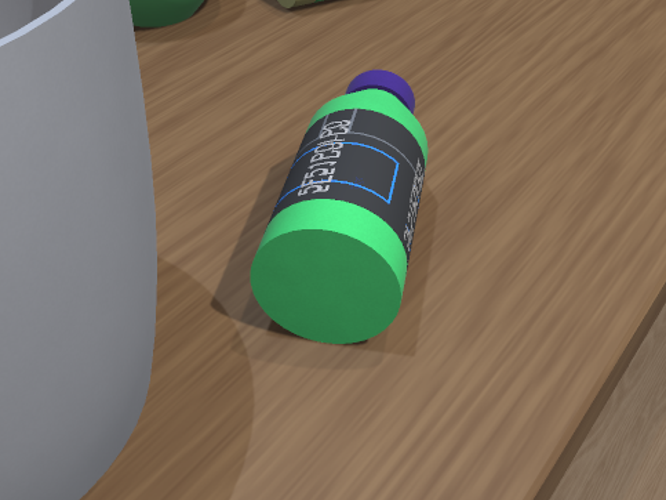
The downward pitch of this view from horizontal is 40 degrees.
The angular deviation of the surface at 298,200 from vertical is 61 degrees.
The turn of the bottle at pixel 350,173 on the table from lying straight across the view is 79 degrees.
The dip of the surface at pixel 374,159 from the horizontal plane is 21 degrees.
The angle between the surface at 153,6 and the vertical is 37 degrees.
